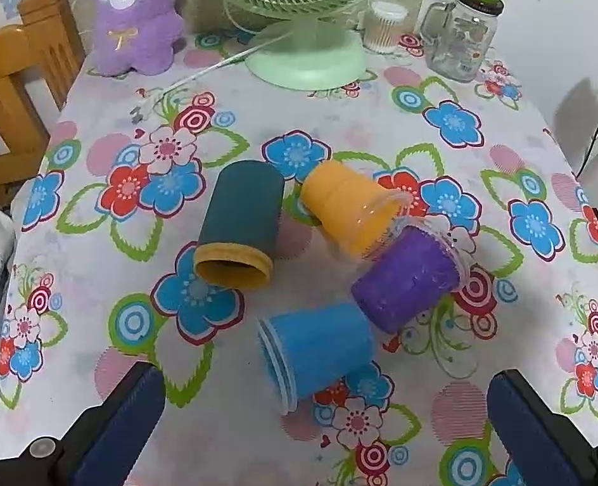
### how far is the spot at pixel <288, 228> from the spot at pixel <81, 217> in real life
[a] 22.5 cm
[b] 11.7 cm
[a] 22.5 cm

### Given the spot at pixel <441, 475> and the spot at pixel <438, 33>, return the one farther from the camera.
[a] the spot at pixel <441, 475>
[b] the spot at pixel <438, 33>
[b] the spot at pixel <438, 33>

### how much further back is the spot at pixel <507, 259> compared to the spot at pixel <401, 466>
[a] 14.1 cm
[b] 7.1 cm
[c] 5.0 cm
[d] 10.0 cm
[d] 10.0 cm

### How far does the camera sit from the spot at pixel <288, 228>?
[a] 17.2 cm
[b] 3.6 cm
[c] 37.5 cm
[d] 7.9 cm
[c] 37.5 cm

